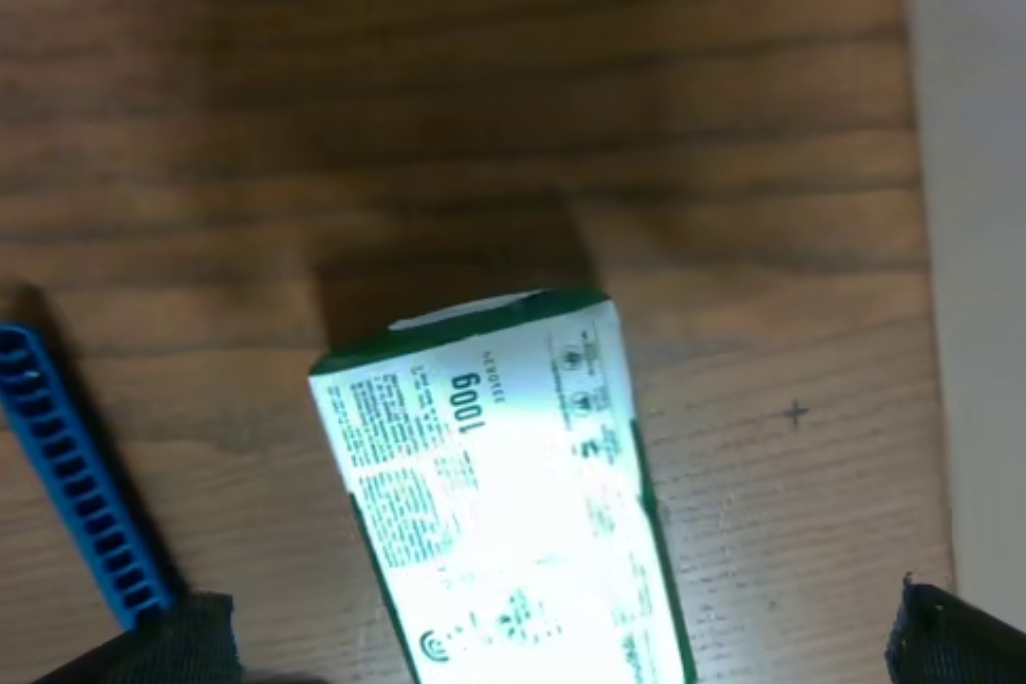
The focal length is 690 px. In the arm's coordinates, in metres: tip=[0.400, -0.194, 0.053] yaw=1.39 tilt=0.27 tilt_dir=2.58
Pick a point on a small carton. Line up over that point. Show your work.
Small carton: at (502, 519)
Spot straight below the gripper: (527, 528)
Gap right in the picture ≈ -0.004 m
Gap up in the picture ≈ 0.001 m
Picture right, in the arm's axes = (cos(yaw), sin(yaw)) = (cos(1.39), sin(1.39)) = (0.180, 0.984)
Picture up, in the arm's axes = (-sin(yaw), cos(yaw)) = (-0.984, 0.180)
Move = gap right * picture right + gap up * picture up = -0.004 * (0.180, 0.984) + 0.001 * (-0.984, 0.180) = (-0.002, -0.004) m
New position = tip + move = (0.400, -0.194) + (-0.002, -0.004) = (0.398, -0.198) m
Length of the move = sqrt((-0.002)^2 + (-0.004)^2) = 0.004 m
Already lined up (within 0.02 m)? 0.004 < 0.02, so yes
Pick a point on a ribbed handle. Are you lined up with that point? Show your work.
Ribbed handle: at (70, 471)
Spot straight below the gripper: (527, 528)
Gap right in the picture ≈ -0.091 m
Gap up in the picture ≈ 0.005 m
Picture right, in the arm's axes = (cos(yaw), sin(yaw)) = (cos(1.39), sin(1.39)) = (0.180, 0.984)
Picture up, in the arm's axes = (-sin(yaw), cos(yaw)) = (-0.984, 0.180)
Move = gap right * picture right + gap up * picture up = -0.091 * (0.180, 0.984) + 0.005 * (-0.984, 0.180) = (-0.021, -0.089) m
New position = tip + move = (0.400, -0.194) + (-0.021, -0.089) = (0.379, -0.283) m
Length of the move = sqrt((-0.021)^2 + (-0.089)^2) = 0.091 m
Lined up (within 0.02 m)? 0.091 >= 0.02, so no
